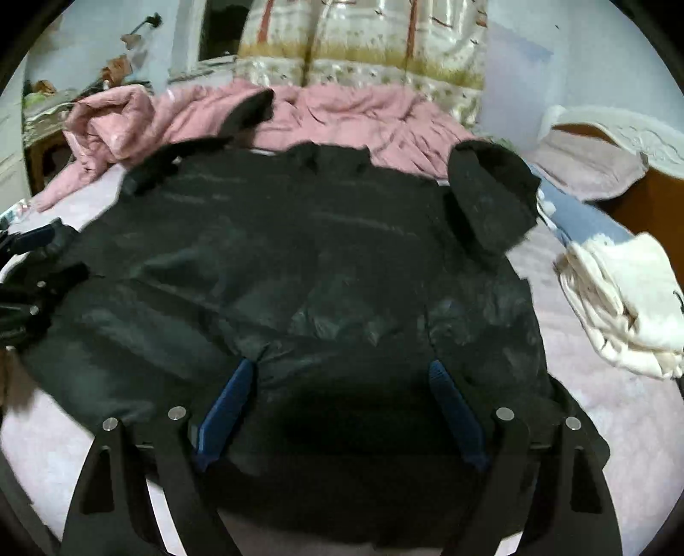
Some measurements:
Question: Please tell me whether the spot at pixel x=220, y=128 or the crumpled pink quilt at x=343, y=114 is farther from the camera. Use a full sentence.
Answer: Checking the spot at pixel x=220, y=128 against the crumpled pink quilt at x=343, y=114, the farther from the camera turns out to be the crumpled pink quilt at x=343, y=114.

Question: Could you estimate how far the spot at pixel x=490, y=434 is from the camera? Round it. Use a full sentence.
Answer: Seen from the camera, the spot at pixel x=490, y=434 lies at a depth of 0.06 metres.

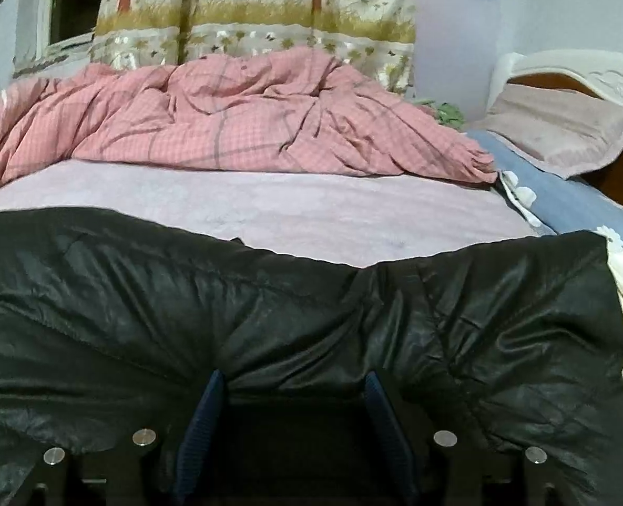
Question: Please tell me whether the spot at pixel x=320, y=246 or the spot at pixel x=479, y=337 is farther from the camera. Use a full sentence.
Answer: Checking the spot at pixel x=320, y=246 against the spot at pixel x=479, y=337, the farther from the camera turns out to be the spot at pixel x=320, y=246.

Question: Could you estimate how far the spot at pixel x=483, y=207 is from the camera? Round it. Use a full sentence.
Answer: Seen from the camera, the spot at pixel x=483, y=207 lies at a depth of 0.47 metres.

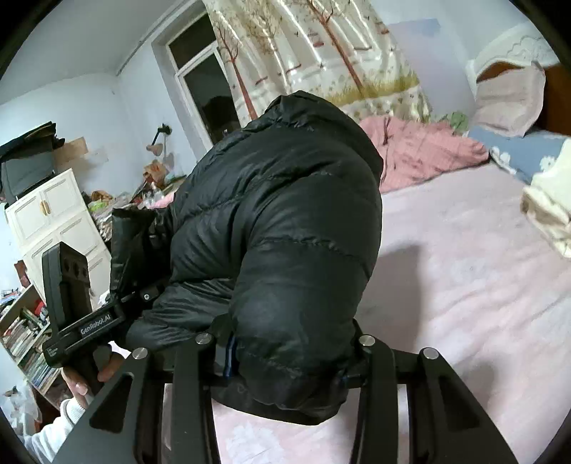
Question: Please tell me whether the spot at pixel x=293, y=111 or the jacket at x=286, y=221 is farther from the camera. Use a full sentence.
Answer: Checking the spot at pixel x=293, y=111 against the jacket at x=286, y=221, the farther from the camera turns out to be the spot at pixel x=293, y=111.

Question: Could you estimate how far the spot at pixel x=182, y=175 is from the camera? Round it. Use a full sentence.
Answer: Seen from the camera, the spot at pixel x=182, y=175 lies at a depth of 1.83 metres.

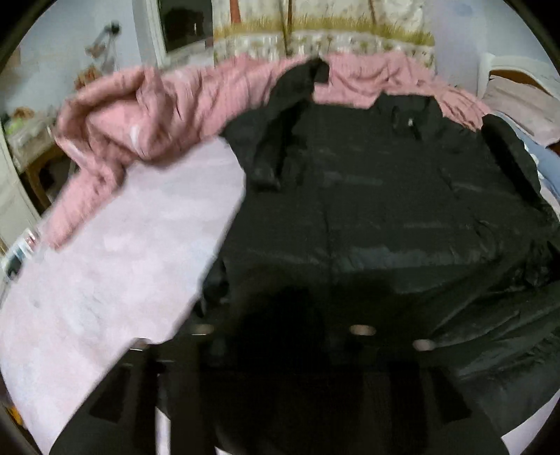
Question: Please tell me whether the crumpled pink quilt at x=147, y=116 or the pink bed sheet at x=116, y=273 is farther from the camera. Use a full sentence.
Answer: Checking the crumpled pink quilt at x=147, y=116 against the pink bed sheet at x=116, y=273, the farther from the camera turns out to be the crumpled pink quilt.

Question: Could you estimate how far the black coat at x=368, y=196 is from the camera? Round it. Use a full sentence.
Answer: Seen from the camera, the black coat at x=368, y=196 lies at a depth of 0.21 metres.

